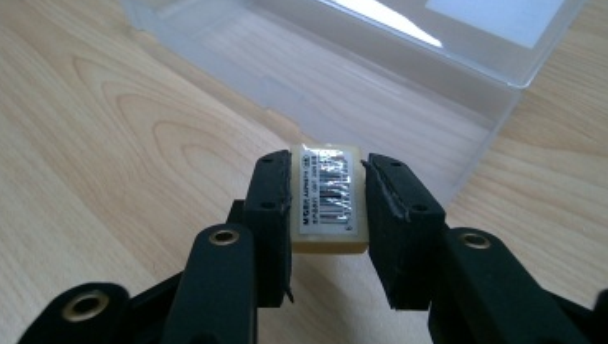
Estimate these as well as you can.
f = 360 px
Tell me if the spot at (0, 92) is beyond 0.08m from the camera. Answer yes or no.
Yes

Would you say the spot at (18, 195) lies more than 0.058m from where the camera is? Answer yes or no.
Yes

How far is it from the spot at (264, 132) over to the spot at (18, 195)? Answer in meters.
0.106

